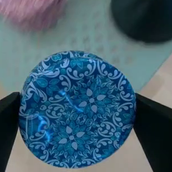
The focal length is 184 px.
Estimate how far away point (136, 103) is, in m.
0.095
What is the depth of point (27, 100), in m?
0.086
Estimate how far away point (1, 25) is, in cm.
18.6
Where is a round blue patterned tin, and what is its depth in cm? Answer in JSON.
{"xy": [77, 108], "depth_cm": 8.8}
